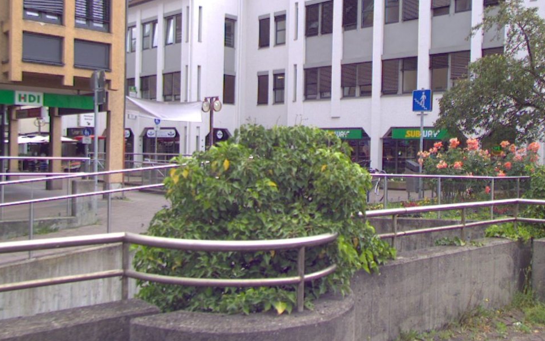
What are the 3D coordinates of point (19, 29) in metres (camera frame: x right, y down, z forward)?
(-6.09, -3.28, 13.39)

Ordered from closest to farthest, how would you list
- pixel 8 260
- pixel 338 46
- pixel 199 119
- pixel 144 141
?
1. pixel 8 260
2. pixel 199 119
3. pixel 338 46
4. pixel 144 141

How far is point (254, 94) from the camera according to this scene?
34.4 metres

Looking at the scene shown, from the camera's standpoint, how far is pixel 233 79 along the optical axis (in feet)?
112

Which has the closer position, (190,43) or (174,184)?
(174,184)

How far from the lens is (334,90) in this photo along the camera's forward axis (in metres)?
29.0

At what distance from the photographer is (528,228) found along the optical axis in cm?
556

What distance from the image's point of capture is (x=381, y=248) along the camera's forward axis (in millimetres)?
11993

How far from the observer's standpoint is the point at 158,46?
34.2 m

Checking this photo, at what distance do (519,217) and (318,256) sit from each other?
599cm

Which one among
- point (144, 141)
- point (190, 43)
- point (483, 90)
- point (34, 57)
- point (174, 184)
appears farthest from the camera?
point (144, 141)

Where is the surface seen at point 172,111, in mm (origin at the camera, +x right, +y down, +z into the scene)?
(-4598, -2618, 25779)

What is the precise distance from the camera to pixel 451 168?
13393 millimetres

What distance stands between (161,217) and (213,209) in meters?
0.30

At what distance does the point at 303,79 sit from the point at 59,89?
54.7 ft

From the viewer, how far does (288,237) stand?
12011 mm

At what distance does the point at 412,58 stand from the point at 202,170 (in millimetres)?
25060

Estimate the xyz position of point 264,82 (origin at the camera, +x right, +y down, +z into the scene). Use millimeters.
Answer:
(-448, -5086, 33807)

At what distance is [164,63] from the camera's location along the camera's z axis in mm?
33962

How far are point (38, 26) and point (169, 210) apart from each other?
12.0 metres

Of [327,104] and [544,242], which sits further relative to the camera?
[327,104]

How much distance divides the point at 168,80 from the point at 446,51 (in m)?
16.6

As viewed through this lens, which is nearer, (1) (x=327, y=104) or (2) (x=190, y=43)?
(1) (x=327, y=104)
